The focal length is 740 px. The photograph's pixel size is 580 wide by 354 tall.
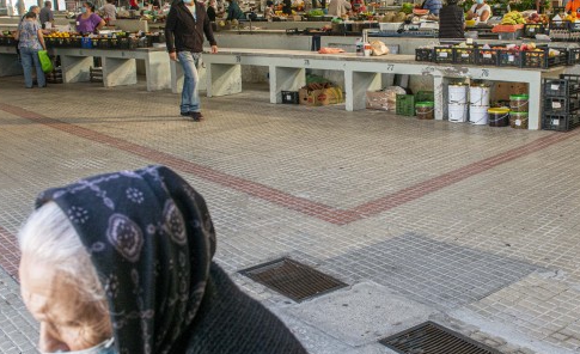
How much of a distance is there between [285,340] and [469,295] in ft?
10.7

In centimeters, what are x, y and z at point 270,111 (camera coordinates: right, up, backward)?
(-29, 99, -1129)

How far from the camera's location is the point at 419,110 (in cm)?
1012

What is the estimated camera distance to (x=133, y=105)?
12248 millimetres

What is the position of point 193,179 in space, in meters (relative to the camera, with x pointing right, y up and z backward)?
(-0.92, -0.03, -7.15)

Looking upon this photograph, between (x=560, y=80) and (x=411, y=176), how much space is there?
3132 mm

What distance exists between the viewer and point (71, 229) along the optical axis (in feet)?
3.77

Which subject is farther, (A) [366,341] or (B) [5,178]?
(B) [5,178]

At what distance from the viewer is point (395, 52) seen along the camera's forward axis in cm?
1214

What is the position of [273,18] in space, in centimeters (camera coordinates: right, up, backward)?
(-42, 406, -1897)

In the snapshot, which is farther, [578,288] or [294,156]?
[294,156]

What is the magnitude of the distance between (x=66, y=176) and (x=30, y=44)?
8.18 meters

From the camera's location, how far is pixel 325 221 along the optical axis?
19.0ft

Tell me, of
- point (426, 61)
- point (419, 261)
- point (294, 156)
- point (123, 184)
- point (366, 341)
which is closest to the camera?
point (123, 184)

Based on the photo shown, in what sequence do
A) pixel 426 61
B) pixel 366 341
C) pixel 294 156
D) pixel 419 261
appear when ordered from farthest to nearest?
1. pixel 426 61
2. pixel 294 156
3. pixel 419 261
4. pixel 366 341

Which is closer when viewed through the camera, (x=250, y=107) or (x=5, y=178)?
(x=5, y=178)

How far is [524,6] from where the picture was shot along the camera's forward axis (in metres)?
17.0

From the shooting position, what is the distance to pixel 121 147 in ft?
28.9

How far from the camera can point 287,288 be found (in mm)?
4521

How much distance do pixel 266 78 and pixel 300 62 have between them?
397 centimetres

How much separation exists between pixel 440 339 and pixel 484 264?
3.57 ft

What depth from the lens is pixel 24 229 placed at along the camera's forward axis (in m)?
1.22

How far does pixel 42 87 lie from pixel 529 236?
39.9ft
